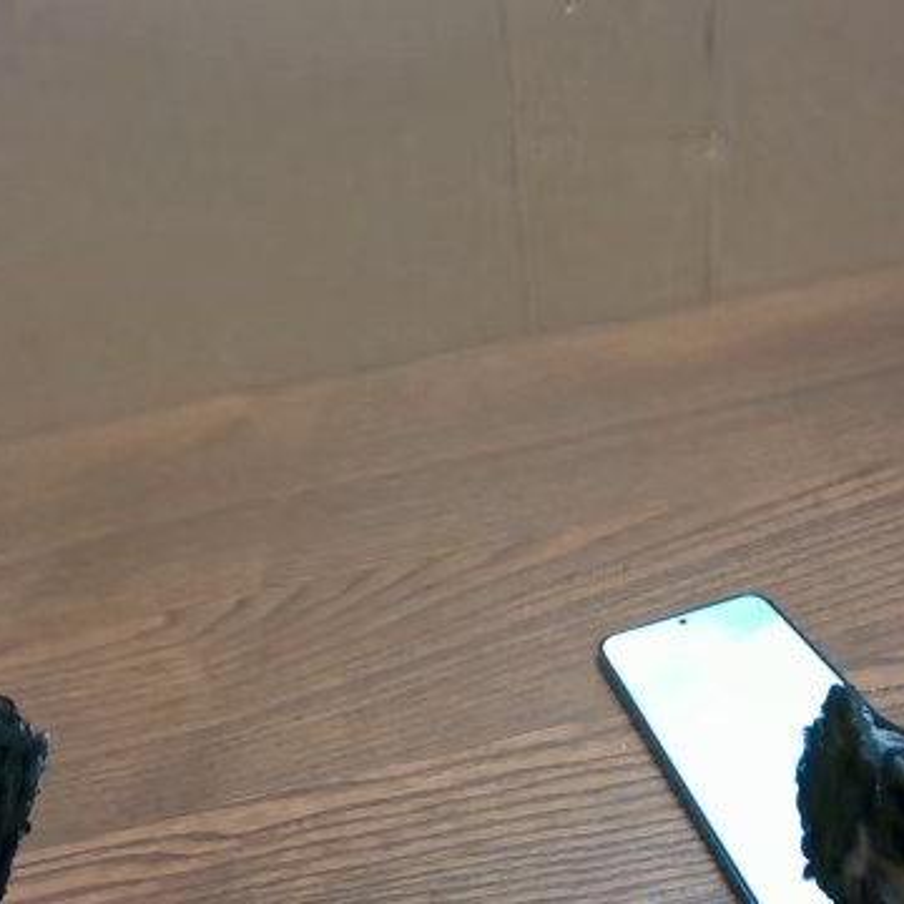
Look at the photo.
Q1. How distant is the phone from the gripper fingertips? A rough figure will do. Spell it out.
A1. twenty-four centimetres

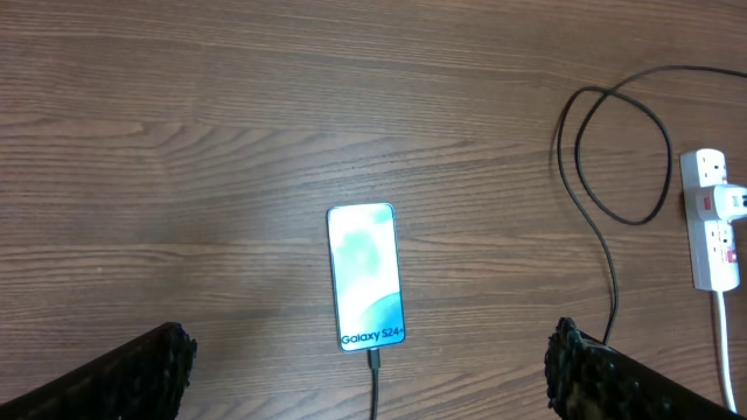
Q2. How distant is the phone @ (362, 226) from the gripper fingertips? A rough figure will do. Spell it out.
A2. thirty-three centimetres

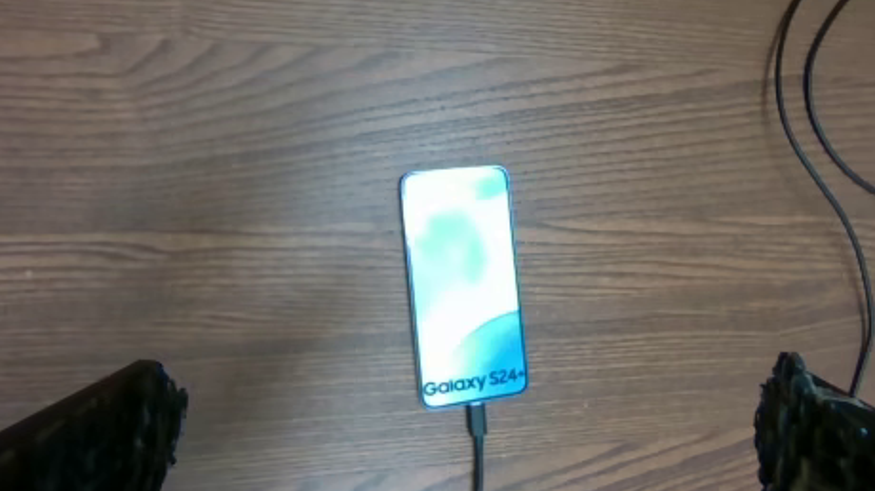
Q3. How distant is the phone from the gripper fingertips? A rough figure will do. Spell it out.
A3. thirty-three centimetres

